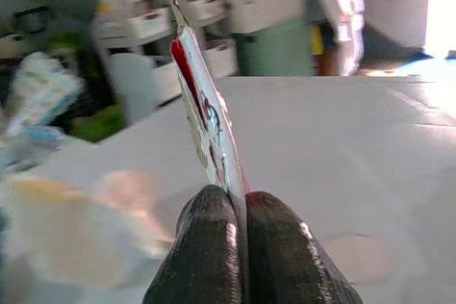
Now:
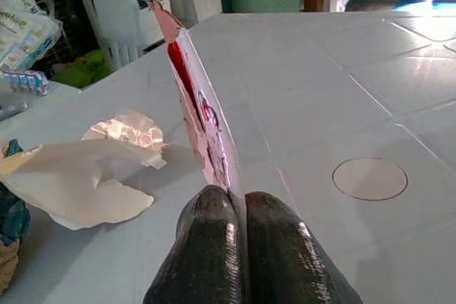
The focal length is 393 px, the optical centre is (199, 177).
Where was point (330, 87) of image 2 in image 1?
[325, 153]
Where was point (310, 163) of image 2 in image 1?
hidden
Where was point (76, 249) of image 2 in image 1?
out of view
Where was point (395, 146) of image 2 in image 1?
[389, 221]
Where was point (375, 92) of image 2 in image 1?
[371, 160]
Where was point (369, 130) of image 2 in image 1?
[362, 201]
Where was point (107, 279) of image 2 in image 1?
out of view
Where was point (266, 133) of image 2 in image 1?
hidden
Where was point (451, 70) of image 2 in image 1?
[450, 138]
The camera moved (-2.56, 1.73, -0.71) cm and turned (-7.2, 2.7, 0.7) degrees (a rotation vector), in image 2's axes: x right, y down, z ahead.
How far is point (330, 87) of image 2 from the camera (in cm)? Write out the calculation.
Match in image 1: (325, 153)
Lens distortion: small
Corrected for the turn = (325, 153) rotated by (7.2, -2.7, -0.7) degrees = (306, 102)
Parallax in x = 306 - 330 = -24 px
Pixels from centre = 306 - 199 = 107 px
Depth = (focal length * move right - pixels from centre * move ahead) / parallax = (393 * (-2.56) - 107 * (-0.71)) / (-24) = (-1006.08 - (-75.97)) / (-24) = -930.11 / (-24) = 38.8 cm
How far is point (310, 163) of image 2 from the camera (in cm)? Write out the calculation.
Match in image 1: hidden, so can't triangulate
Depth: about 30.0 cm
